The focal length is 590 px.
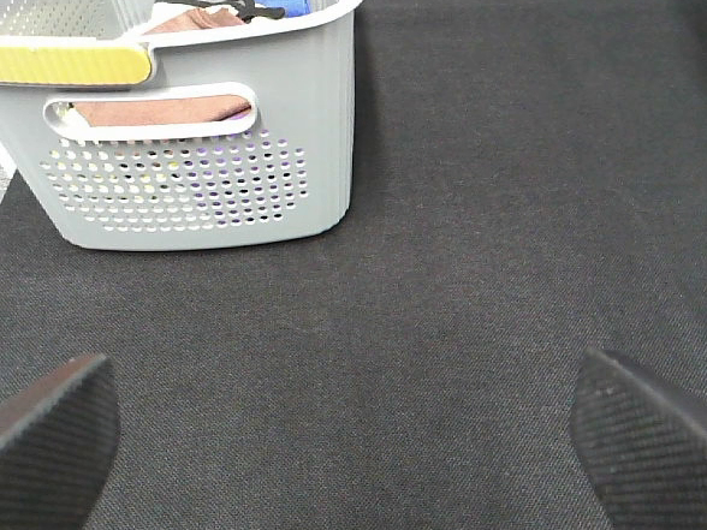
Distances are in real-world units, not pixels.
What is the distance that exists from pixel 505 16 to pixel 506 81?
4.10 inches

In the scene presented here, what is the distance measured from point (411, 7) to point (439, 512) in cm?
48.6

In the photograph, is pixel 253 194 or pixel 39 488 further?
pixel 253 194

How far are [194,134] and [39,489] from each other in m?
0.269

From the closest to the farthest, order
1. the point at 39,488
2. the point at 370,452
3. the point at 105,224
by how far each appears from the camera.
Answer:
the point at 39,488, the point at 370,452, the point at 105,224

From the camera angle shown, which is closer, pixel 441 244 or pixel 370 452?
pixel 370 452

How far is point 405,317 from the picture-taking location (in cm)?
38.4

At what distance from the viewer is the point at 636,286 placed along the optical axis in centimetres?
39.4

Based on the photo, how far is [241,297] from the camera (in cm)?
39.7

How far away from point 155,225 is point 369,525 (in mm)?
227

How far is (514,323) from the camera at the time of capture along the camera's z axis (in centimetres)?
38.0

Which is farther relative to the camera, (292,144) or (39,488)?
(292,144)

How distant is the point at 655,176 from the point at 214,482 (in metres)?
0.376

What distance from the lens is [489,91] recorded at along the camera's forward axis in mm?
517

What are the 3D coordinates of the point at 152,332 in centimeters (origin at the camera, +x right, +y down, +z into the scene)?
(-12.9, 4.3, 38.3)

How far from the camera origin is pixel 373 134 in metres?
0.490

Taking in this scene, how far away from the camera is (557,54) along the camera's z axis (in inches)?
21.47

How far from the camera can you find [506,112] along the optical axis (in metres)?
0.500

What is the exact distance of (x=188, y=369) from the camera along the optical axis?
36.8 centimetres

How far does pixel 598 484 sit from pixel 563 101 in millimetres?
460

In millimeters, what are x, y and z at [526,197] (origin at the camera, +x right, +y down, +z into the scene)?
(128, -50, 443)

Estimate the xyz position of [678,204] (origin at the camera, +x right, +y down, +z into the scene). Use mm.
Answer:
(235, -44, 435)

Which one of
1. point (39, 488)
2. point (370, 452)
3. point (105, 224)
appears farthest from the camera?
point (105, 224)
